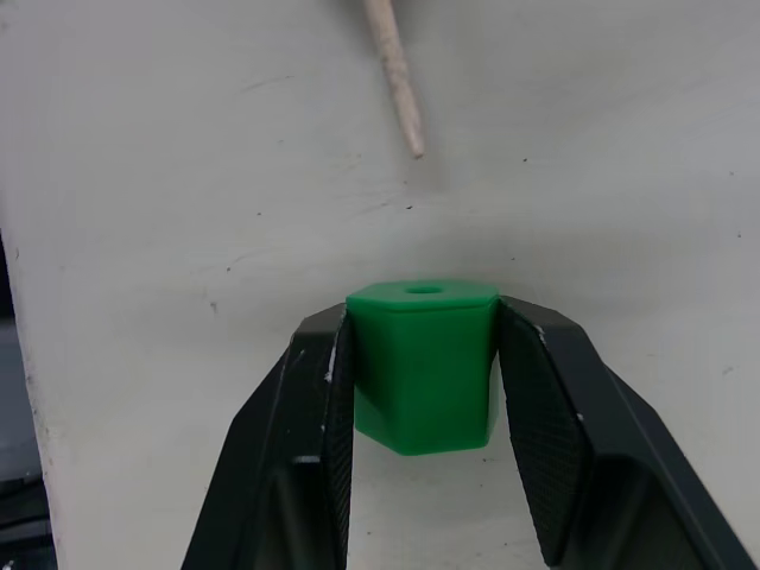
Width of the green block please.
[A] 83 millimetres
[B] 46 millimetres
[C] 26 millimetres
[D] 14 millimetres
[C] 26 millimetres
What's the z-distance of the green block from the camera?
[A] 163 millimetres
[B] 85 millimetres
[B] 85 millimetres
